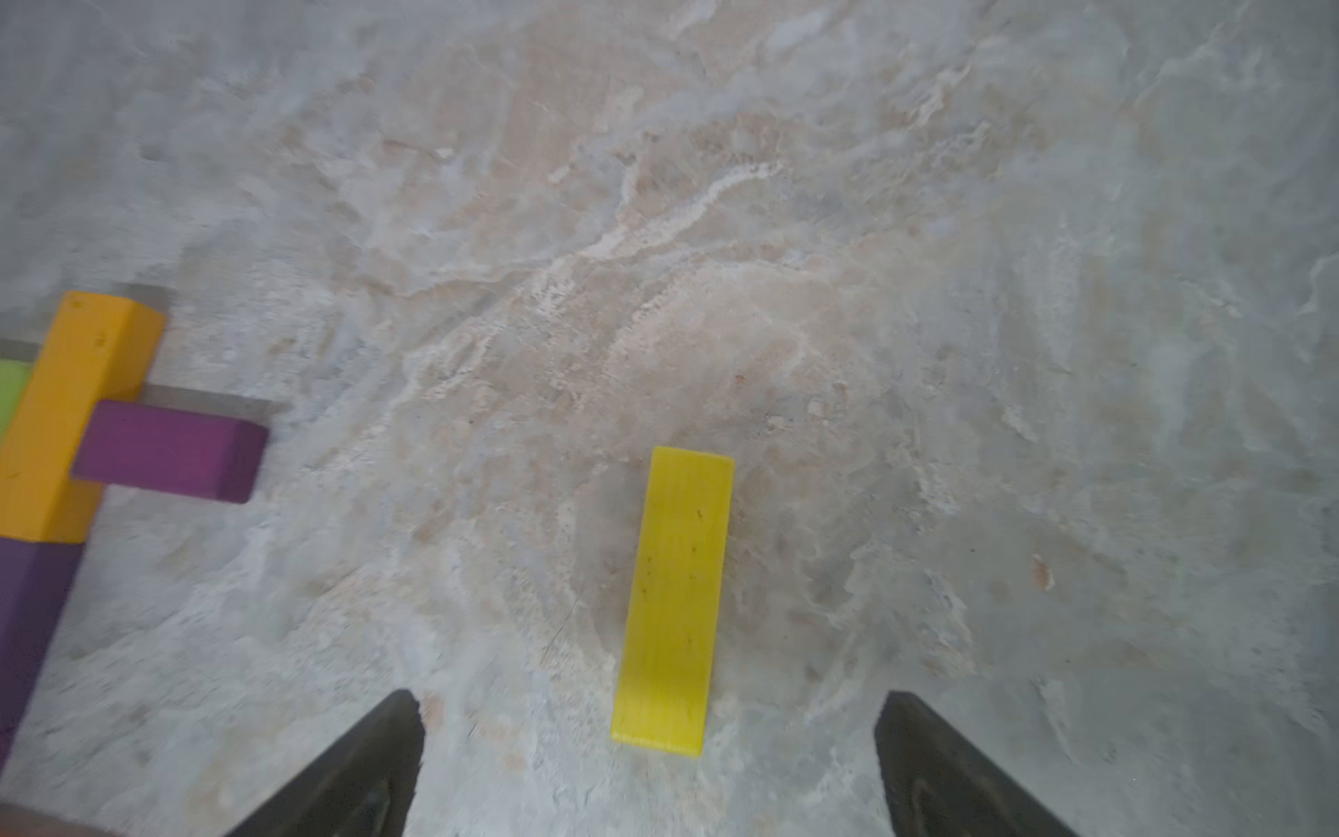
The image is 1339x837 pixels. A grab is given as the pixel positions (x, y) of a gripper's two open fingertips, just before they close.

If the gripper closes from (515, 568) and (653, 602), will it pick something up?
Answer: No

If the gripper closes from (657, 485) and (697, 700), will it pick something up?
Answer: No

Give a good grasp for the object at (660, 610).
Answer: [[605, 576], [748, 603]]

